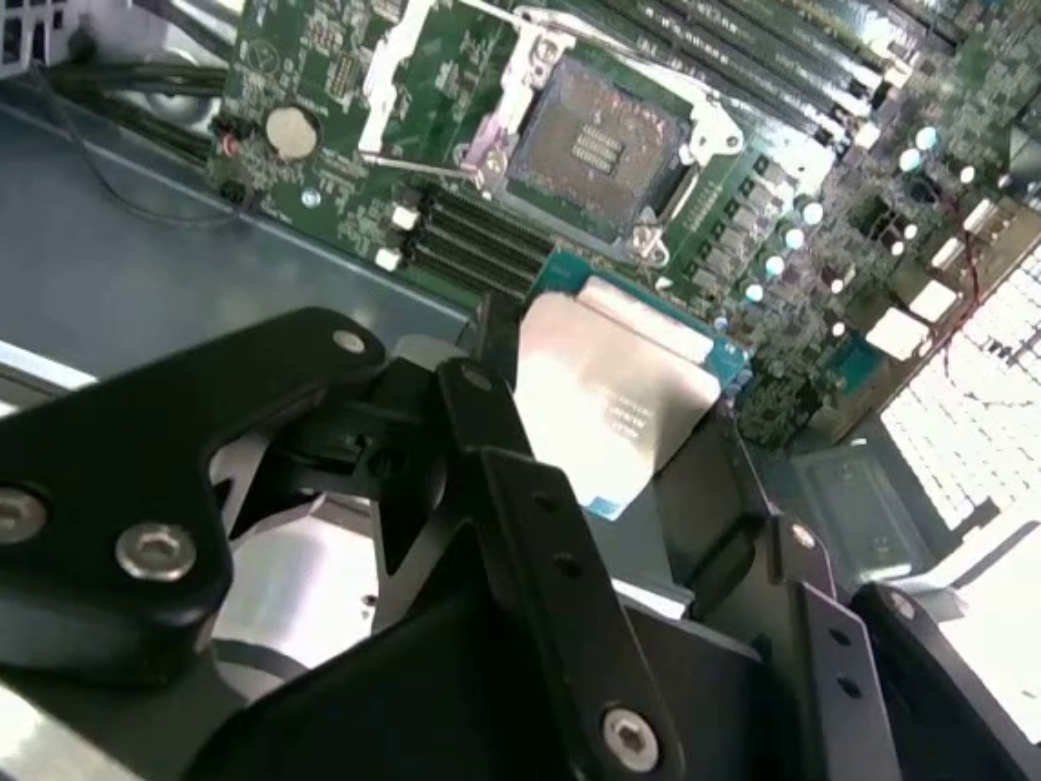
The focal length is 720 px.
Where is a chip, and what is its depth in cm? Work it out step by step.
Location: (597, 144)
Endpoints: (534, 114), (665, 180)
Span in pixels = sqrt((665 - 534)^2 + (180 - 114)^2) = 147 px
True span: about 6.0 cm
Depth = focal length * true span / span in pixels = 720 * 6.0 / 147 = 29.4 cm
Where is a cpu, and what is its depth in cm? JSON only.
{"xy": [612, 390], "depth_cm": 14.8}
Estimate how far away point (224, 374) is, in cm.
8.8
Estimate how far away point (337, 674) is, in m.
0.065
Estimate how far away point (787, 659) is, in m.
0.088
